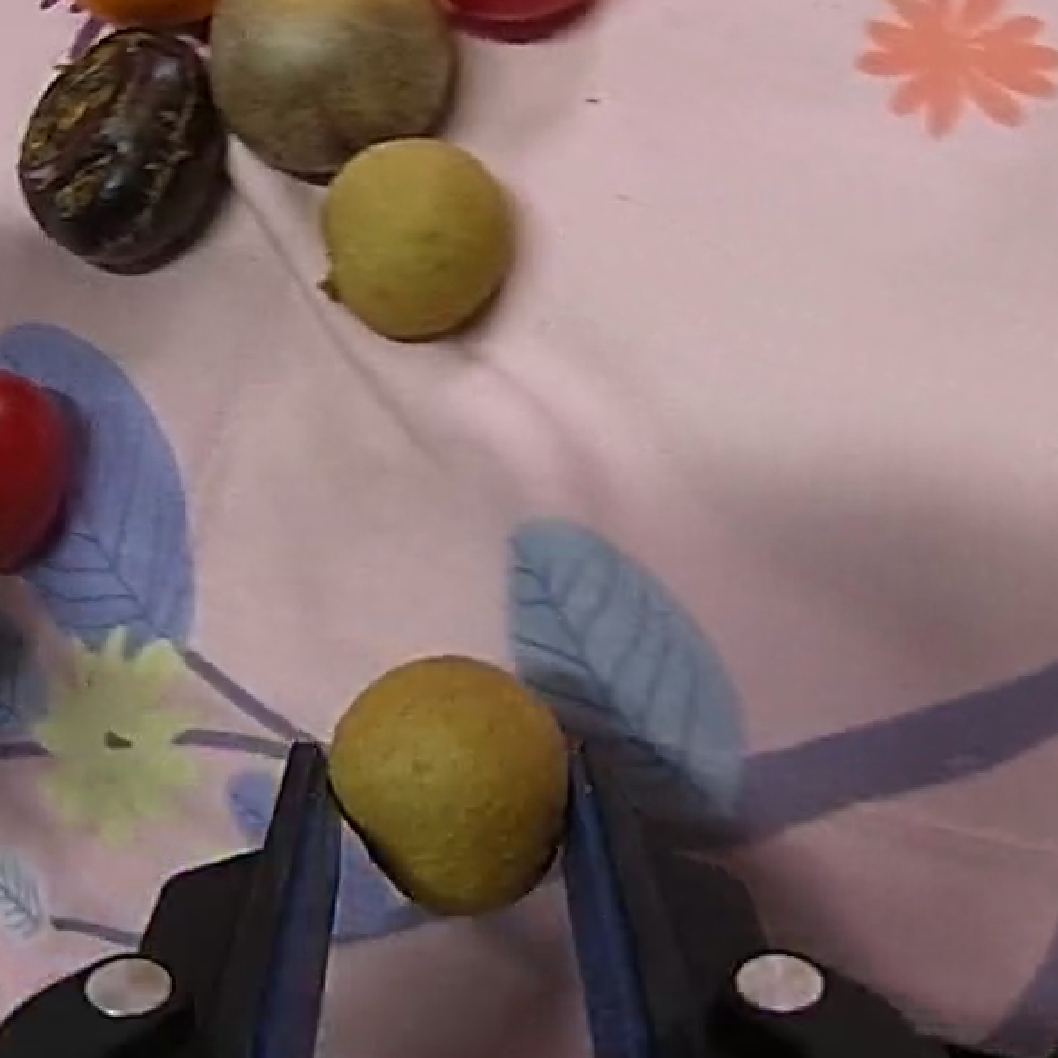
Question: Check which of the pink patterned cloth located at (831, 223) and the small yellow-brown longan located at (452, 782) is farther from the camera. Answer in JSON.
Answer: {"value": "pink patterned cloth"}

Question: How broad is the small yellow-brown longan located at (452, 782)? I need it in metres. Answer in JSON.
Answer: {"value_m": 0.025}

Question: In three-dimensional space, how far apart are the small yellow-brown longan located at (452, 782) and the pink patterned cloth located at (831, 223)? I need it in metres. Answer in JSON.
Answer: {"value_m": 0.097}

